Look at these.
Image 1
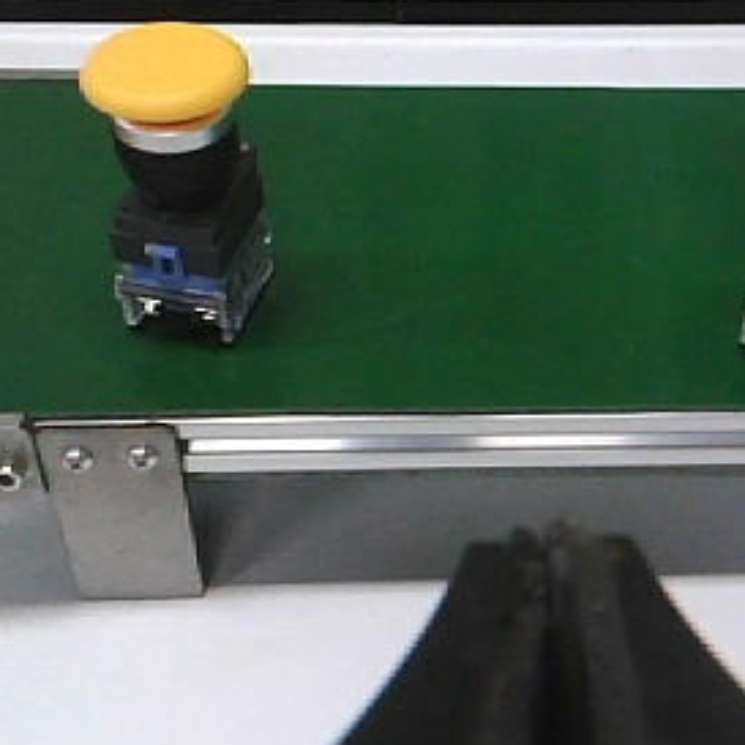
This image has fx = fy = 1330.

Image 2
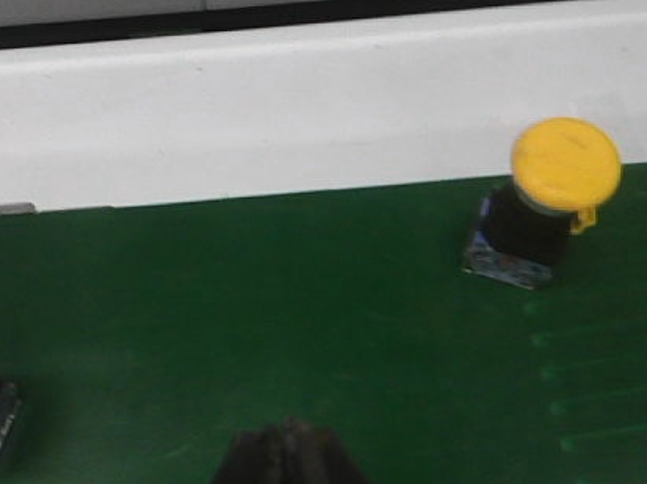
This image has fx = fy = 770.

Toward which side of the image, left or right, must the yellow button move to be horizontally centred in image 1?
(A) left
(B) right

B

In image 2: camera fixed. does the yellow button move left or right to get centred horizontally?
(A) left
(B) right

A

